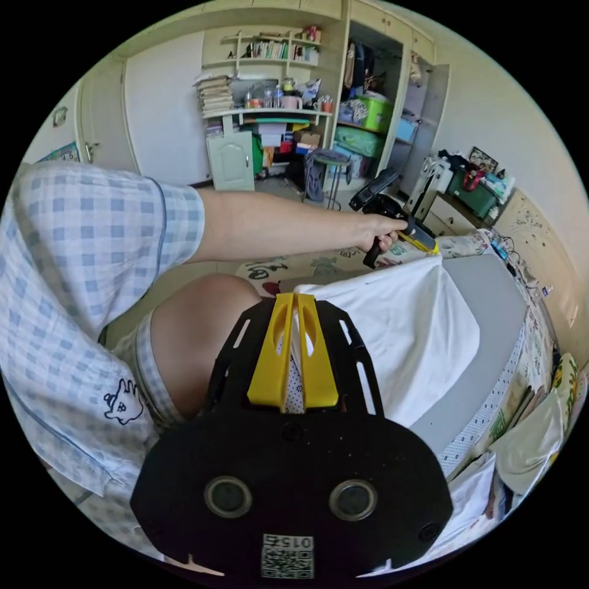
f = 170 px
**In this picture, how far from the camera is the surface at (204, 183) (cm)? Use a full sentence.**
The camera is separated from the surface at (204, 183) by 203 centimetres.

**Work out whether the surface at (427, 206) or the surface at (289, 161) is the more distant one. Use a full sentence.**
In this photo, of the surface at (427, 206) and the surface at (289, 161), the more distant one is the surface at (289, 161).

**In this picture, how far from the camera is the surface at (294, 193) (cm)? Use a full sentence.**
The surface at (294, 193) appears at a camera distance of 196 centimetres.

